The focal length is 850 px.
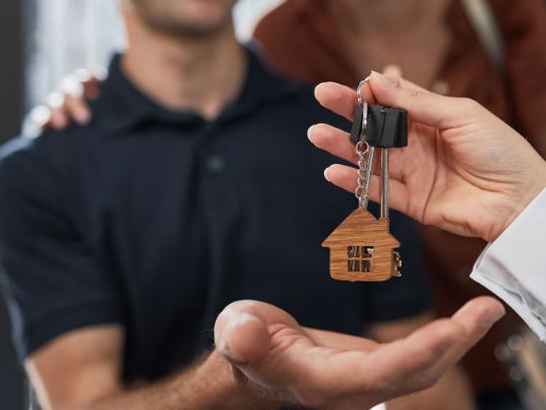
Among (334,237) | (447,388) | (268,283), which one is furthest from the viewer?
(268,283)

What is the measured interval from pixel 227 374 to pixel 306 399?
84 millimetres

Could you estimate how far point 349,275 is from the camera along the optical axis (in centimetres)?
48

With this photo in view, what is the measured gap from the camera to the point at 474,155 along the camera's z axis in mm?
516

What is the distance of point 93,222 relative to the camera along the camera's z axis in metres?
0.82

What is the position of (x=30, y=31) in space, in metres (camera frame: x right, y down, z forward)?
(-0.34, -0.24, 1.22)

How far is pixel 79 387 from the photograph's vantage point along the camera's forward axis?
2.58 feet

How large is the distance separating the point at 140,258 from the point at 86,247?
6 cm

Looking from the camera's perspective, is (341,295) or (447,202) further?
(341,295)

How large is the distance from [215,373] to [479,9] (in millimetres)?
478

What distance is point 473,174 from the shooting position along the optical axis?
1.74ft

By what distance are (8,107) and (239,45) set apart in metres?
0.47

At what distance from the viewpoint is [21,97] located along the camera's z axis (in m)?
1.21

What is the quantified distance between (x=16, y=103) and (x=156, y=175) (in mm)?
460

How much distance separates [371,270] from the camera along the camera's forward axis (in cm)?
47

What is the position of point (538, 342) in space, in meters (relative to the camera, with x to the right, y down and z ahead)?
(0.21, 0.11, 0.67)

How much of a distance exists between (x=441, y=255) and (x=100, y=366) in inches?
12.9

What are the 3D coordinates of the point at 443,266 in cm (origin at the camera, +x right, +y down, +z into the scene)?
(16, 6, 80)

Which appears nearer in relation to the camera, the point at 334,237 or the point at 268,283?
the point at 334,237

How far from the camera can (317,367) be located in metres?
0.44

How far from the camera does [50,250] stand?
0.84 metres

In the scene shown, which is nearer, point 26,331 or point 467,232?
point 467,232

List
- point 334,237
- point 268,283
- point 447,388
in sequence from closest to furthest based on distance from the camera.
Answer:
point 334,237 < point 447,388 < point 268,283
